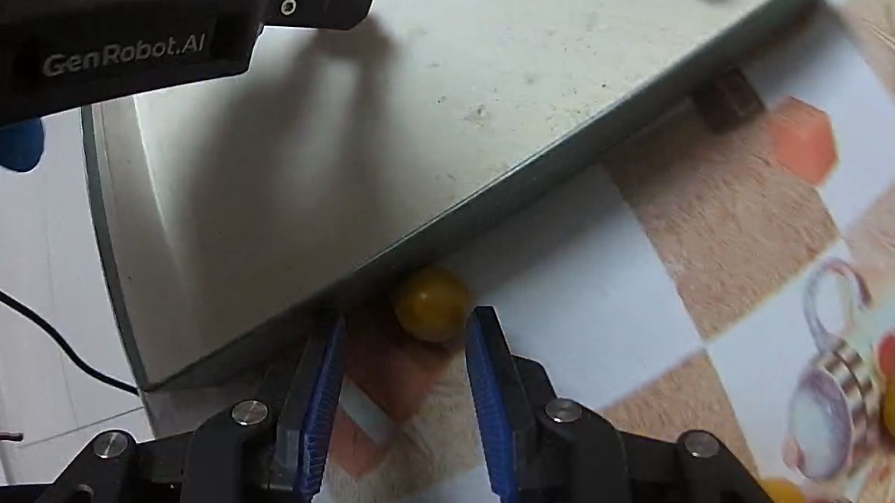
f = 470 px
Let's figure out how wide the yellow cherry tomato located at (434, 302) is. A rough figure will do.
Somewhere near 21 mm.

